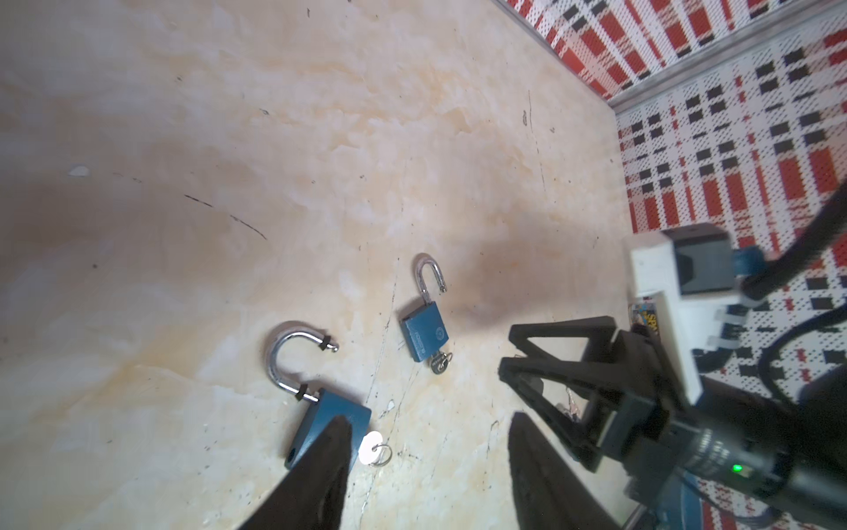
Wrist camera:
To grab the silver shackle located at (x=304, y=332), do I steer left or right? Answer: Left
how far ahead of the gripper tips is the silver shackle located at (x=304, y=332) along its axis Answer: Approximately 9.6 centimetres
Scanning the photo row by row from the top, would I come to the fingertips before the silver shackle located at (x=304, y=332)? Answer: No
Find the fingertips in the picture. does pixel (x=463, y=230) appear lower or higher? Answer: Higher
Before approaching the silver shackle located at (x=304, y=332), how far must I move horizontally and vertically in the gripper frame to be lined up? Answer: Left by 8.0 centimetres; down by 3.9 centimetres
